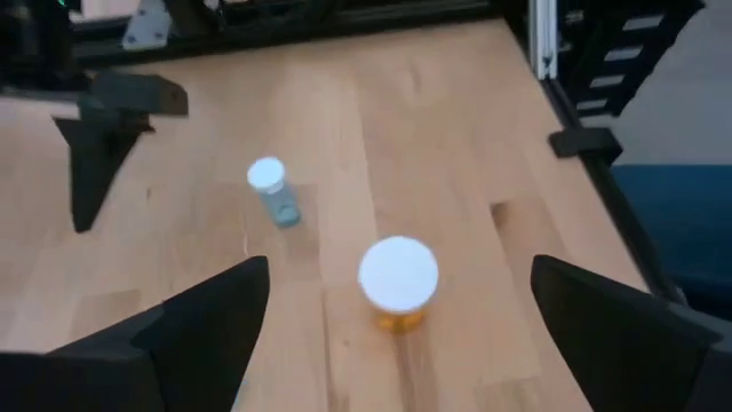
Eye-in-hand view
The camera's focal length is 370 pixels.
Please tell me the depth of the small pale-blue bottle seen at x=272, y=190 as seen from the camera. Round it.
26cm
Horizontally speaking, is the small pale-blue bottle seen at x=272, y=190 right of the tool tip? Yes or no?
no
